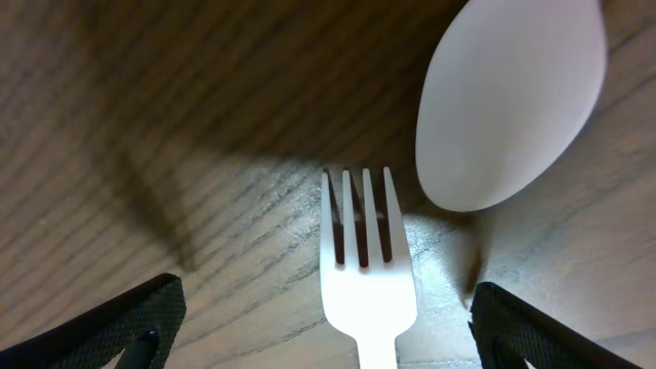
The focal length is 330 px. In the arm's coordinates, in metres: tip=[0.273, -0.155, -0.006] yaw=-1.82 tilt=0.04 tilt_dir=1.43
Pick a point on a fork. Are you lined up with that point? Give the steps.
Fork: pixel (367, 293)
Spot straight below the gripper: (324, 305)
Gap right in the image ~ 0.012 m
Gap up in the image ~ 0.006 m
Image right, in the arm's axes = (cos(yaw), sin(yaw)) = (cos(-1.82), sin(-1.82)) = (-0.247, -0.969)
Image up, in the arm's axes = (-sin(yaw), cos(yaw)) = (0.969, -0.247)
Move = gap right * image right + gap up * image up = 0.012 * (-0.247, -0.969) + 0.006 * (0.969, -0.247) = (0.003, -0.013) m
New position = tip + move = (0.273, -0.155) + (0.003, -0.013) = (0.276, -0.168) m
Length of the move = sqrt(0.003**2 + (-0.013)**2) = 0.013 m
Lined up (within 0.02 m)? 0.013 < 0.02, so yes
